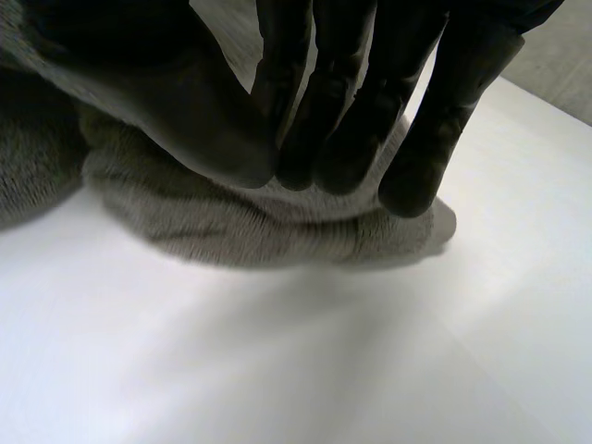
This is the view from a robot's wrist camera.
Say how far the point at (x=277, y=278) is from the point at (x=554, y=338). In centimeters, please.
Approx. 23 centimetres.

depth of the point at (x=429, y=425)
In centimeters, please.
Approx. 23 centimetres.

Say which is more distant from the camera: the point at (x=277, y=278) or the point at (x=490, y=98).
The point at (x=490, y=98).

